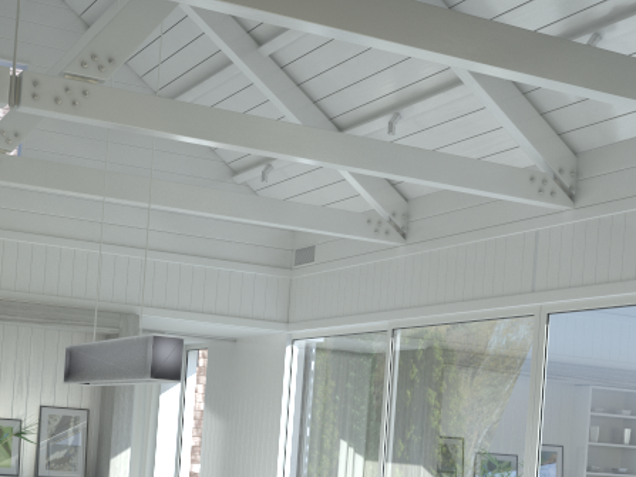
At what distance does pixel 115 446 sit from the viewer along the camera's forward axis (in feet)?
39.4

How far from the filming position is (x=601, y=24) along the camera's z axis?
803cm

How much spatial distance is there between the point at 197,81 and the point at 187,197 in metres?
2.05

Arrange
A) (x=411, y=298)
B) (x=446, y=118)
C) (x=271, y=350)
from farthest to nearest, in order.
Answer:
(x=271, y=350) → (x=411, y=298) → (x=446, y=118)

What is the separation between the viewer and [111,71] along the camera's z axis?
7.64 meters

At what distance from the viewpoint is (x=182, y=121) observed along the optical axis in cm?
781

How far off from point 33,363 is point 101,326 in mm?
786

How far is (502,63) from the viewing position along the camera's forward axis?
19.9ft

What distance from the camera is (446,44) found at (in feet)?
19.5

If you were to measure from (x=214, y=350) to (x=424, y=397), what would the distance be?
15.6 feet

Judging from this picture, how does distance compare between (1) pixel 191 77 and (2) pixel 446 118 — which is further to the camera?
(1) pixel 191 77

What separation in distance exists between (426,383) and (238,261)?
3072 mm

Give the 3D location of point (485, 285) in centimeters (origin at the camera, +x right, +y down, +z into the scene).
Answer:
(132, 37, 995)

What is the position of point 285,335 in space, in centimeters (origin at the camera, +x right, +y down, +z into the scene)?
(-34, 101, 1311)

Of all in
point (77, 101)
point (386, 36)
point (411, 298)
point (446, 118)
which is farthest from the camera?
point (411, 298)

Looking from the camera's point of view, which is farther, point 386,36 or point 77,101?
point 77,101

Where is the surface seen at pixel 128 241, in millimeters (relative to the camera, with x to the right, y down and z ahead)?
(-1853, 36, 12401)

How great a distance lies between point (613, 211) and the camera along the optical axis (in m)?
8.70

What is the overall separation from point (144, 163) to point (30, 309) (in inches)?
74.0

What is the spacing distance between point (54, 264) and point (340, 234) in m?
2.96

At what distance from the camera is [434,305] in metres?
10.6

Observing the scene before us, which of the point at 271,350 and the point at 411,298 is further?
the point at 271,350

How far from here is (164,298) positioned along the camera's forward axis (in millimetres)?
12502
